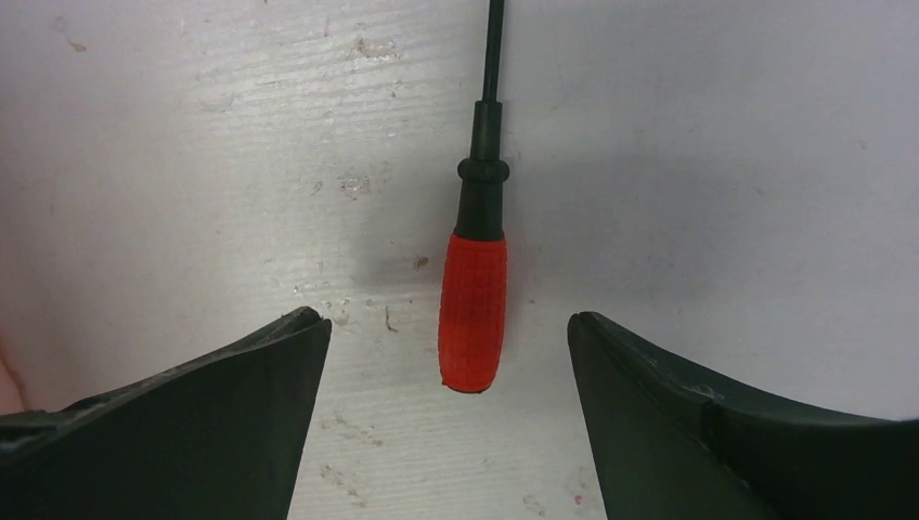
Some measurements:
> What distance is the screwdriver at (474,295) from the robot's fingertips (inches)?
0.5 inches.
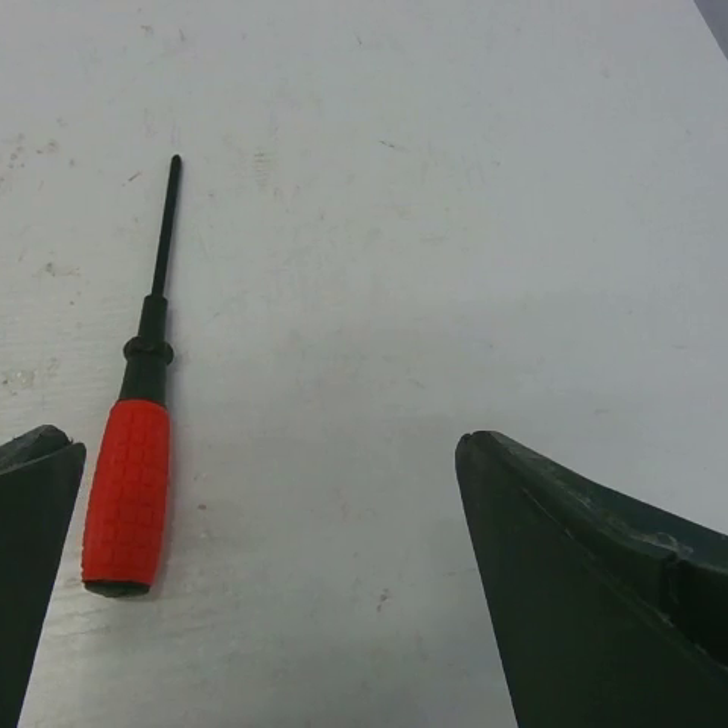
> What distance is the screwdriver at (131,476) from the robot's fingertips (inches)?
2.3 inches.
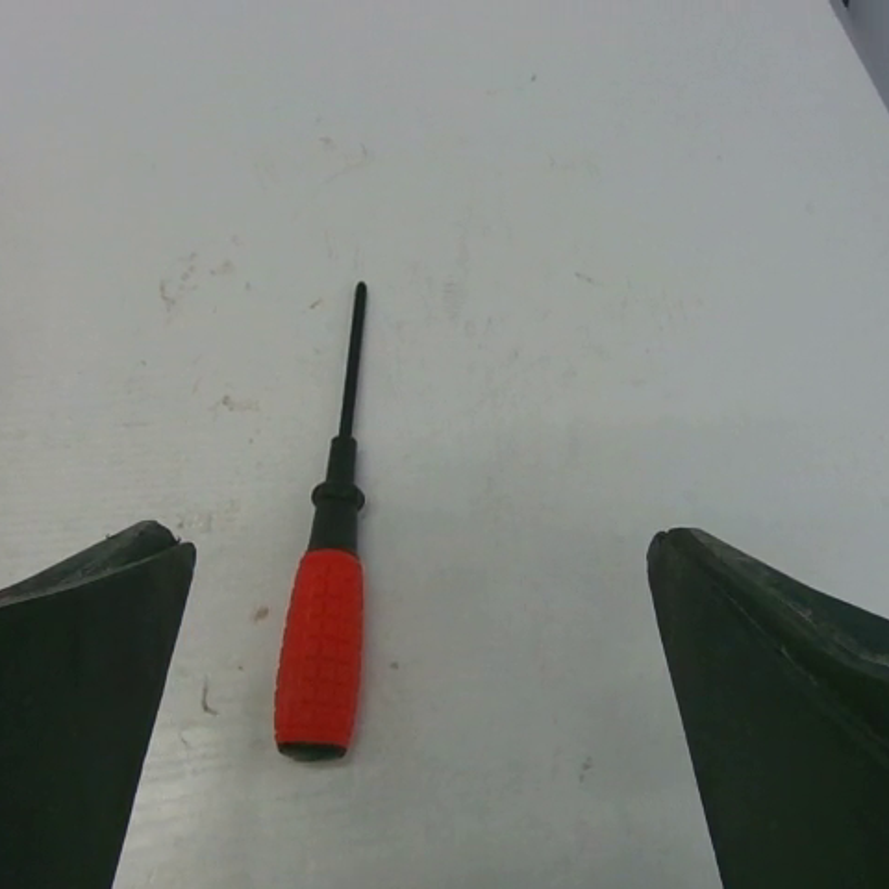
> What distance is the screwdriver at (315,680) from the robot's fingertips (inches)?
3.2 inches.
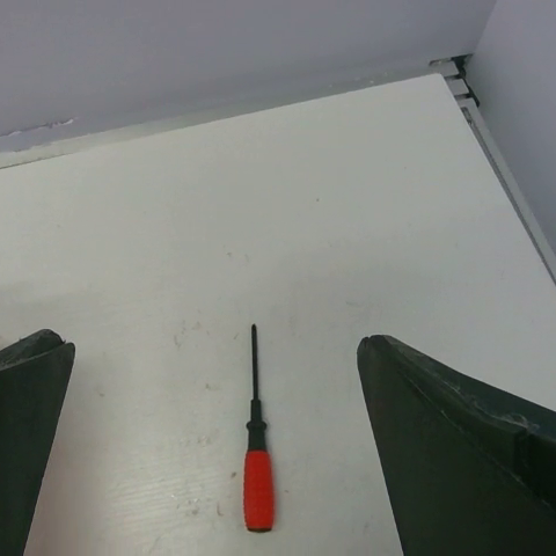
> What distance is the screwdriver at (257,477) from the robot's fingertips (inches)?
10.5 inches.
